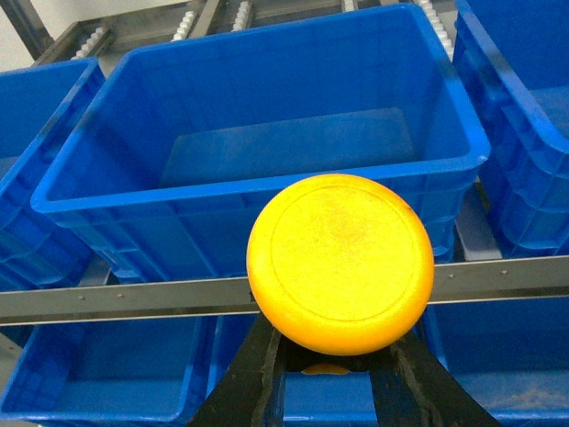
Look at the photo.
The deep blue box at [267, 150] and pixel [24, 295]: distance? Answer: 39 cm
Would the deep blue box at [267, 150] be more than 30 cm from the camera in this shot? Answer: yes
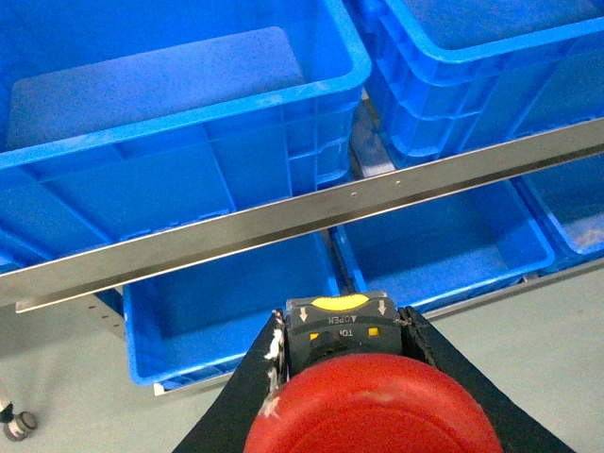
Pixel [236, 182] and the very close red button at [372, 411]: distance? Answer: 33 cm
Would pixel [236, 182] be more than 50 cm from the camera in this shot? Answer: no
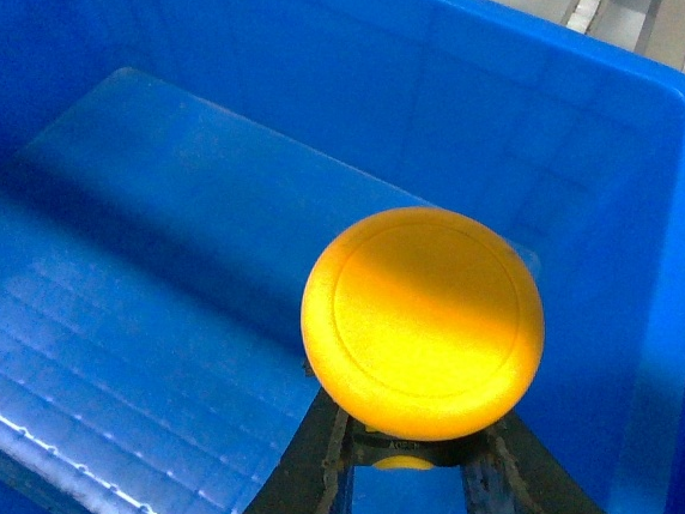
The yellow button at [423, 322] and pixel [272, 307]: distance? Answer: 27 cm
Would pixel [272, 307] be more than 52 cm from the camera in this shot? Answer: no
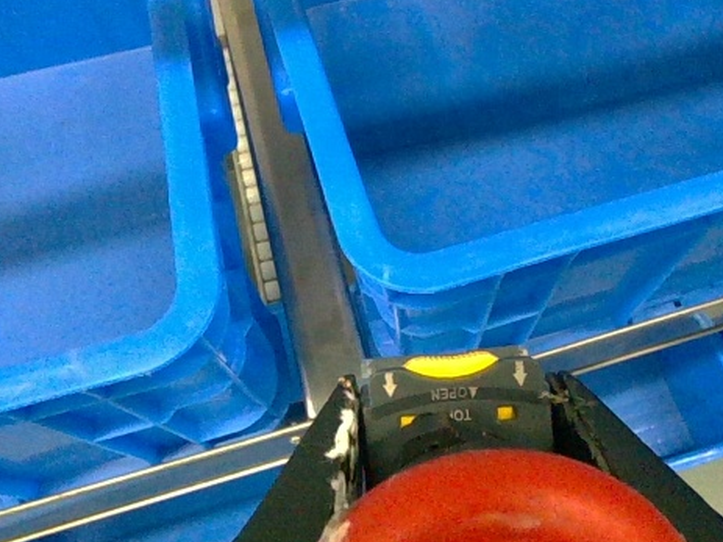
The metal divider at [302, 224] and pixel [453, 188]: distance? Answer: 10 cm
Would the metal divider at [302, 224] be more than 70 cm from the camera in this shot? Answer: no
